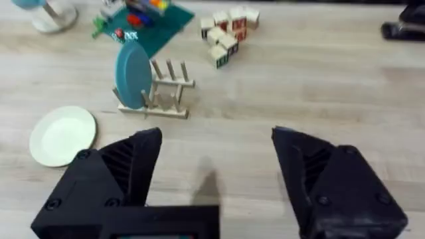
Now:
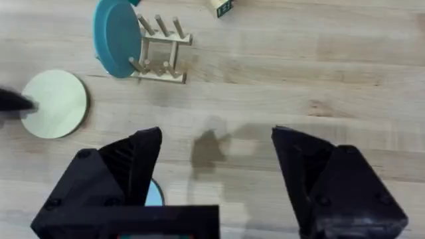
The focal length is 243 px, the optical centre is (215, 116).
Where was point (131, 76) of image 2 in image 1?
[140, 111]
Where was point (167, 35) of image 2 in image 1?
[174, 79]
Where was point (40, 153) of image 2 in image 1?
[41, 182]
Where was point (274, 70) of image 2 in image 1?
[266, 108]
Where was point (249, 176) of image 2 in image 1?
[247, 206]
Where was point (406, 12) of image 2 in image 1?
[371, 66]
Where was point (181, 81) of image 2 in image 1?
[184, 116]
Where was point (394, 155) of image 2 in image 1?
[386, 184]
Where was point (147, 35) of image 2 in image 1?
[156, 79]
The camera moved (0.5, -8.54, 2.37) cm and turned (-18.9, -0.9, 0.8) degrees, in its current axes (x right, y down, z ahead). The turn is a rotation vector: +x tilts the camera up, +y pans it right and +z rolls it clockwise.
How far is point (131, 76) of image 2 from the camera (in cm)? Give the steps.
Same point in image 1: (140, 111)
Lens distortion: small
Corrected for the turn = (140, 111) rotated by (18.9, 0.9, -0.8) degrees = (139, 29)
Disparity in y = 29 - 76 = -47 px
Pixels from centre = 29 - 116 = -87 px
Depth = (focal length * move down - pixels from centre * move ahead) / disparity = (243 * (-8.54) - (-87) * 2.37) / (-47) = (-2075.22 - (-206.19)) / (-47) = -1869.03 / (-47) = 39.8 cm
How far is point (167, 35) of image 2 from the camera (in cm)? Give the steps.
Same point in image 1: (174, 79)
Lens distortion: small
Corrected for the turn = (174, 79) rotated by (18.9, 0.9, -0.8) degrees = (172, -10)
Disparity in y = -10 - 35 = -45 px
Pixels from centre = -10 - 116 = -126 px
Depth = (focal length * move down - pixels from centre * move ahead) / disparity = (243 * (-8.54) - (-126) * 2.37) / (-45) = (-2075.22 - (-298.62)) / (-45) = -1776.6 / (-45) = 39.5 cm
